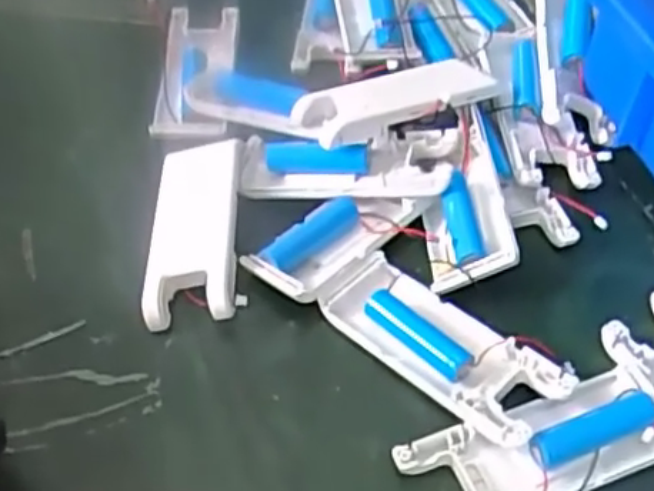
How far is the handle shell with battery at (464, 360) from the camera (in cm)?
34.4
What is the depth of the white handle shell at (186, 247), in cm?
38.5
